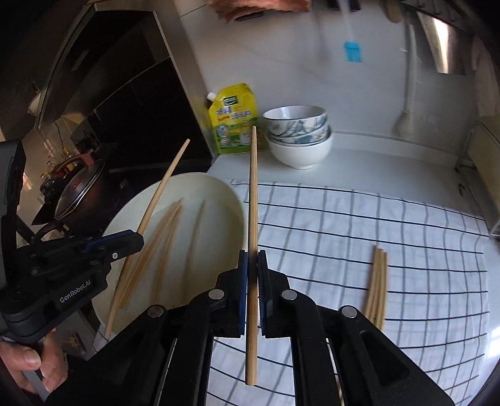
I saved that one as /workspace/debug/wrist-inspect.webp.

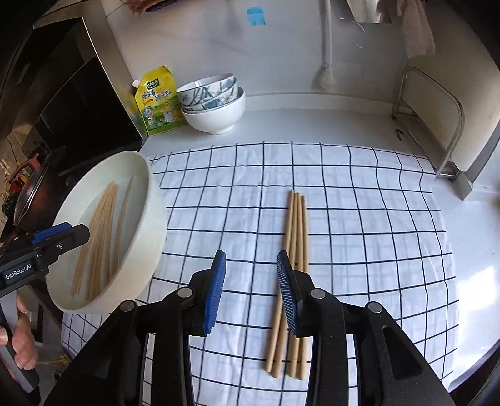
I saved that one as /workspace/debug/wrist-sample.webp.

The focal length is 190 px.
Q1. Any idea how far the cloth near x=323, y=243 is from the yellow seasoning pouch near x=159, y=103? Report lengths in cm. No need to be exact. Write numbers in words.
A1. forty-eight centimetres

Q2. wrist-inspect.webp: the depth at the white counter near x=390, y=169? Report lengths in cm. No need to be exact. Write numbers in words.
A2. thirty-three centimetres

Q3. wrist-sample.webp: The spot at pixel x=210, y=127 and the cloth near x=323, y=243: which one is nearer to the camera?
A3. the cloth near x=323, y=243

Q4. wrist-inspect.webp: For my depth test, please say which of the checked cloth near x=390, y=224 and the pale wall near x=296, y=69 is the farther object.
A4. the pale wall

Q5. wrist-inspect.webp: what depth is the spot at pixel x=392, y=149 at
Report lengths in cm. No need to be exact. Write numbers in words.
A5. thirty-four centimetres

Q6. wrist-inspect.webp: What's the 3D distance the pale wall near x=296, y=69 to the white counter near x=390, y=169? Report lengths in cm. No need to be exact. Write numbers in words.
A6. twenty-nine centimetres

